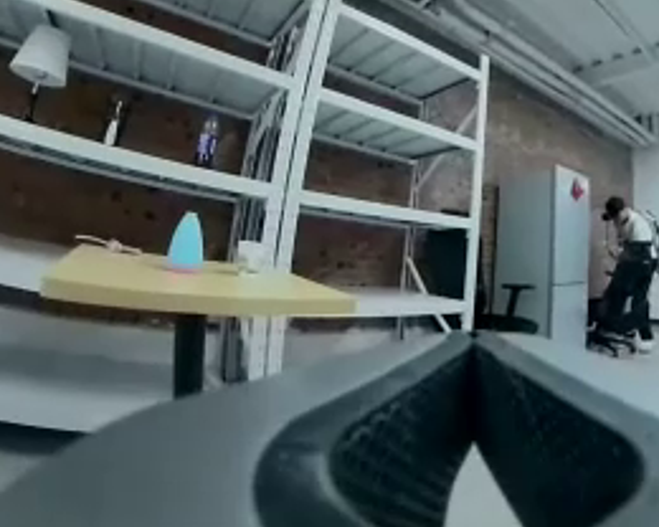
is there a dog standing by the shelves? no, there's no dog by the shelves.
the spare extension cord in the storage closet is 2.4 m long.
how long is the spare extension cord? the spare extension cord is 2.4 m long.
what depth is point <206, 277> at
A rough figure will do. Approximately 1.0 metres.
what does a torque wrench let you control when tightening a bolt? it lets you control how much turning force you put on the bolt.
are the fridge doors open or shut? the fridge doors are shut.
Could you figure out which of the spot at pixel <183, 241> and point <221, 34> is farther away? Point <221, 34>.
Estimate the distance from the camera to point <239, 216>. A rough figure will do. Approximately 2.0 metres.
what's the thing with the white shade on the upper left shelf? a lamp
